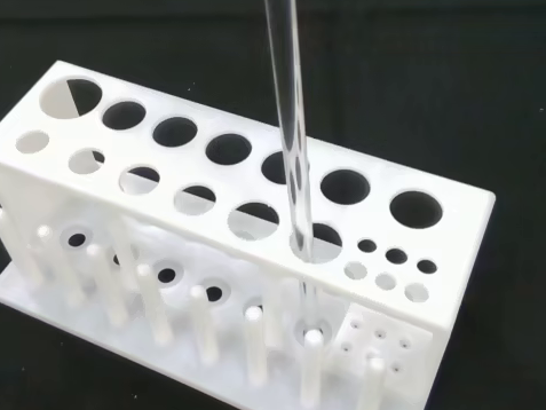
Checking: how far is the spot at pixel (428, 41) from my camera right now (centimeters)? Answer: 49.5
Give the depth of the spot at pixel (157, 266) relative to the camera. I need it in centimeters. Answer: 38.3
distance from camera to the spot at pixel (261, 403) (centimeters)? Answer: 33.2
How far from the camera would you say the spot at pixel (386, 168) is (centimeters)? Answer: 30.9
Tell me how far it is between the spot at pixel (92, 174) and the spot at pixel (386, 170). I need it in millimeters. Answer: 131
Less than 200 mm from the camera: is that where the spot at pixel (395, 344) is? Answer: no
